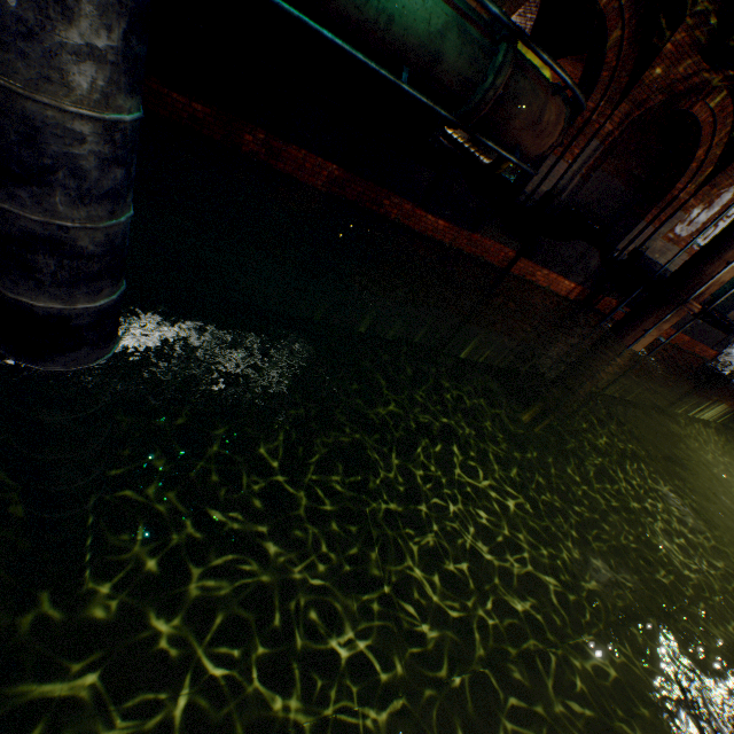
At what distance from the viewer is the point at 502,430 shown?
11.6 m

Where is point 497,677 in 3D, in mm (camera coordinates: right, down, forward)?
(2179, 5194, 6145)

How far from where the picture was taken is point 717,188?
11695 mm

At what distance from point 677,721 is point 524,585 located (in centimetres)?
316

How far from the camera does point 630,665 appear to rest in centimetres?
754

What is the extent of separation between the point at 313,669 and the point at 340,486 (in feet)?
9.62

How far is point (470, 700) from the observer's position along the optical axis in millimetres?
5699

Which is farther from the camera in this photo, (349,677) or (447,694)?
(447,694)

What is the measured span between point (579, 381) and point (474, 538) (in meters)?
5.96

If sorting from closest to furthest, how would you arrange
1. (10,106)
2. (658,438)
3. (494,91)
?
(10,106)
(494,91)
(658,438)

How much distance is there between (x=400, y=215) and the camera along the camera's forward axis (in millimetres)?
7898

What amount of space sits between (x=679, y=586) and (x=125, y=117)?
15.2 m

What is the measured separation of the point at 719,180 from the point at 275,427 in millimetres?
15161

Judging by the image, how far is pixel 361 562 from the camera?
6.54 meters

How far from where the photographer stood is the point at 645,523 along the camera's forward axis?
11938 millimetres

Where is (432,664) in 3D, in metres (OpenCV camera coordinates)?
(1.06, 4.80, 5.92)

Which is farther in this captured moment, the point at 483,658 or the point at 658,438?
the point at 658,438

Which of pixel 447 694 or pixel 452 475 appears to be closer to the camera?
pixel 447 694

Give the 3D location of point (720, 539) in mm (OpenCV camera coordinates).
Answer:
(13173, 6426, 13664)

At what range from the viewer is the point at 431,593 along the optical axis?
22.7ft

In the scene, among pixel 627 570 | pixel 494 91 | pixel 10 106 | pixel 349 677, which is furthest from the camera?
pixel 627 570

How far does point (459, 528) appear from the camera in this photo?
27.5 ft

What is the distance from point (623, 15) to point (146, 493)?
13471 millimetres
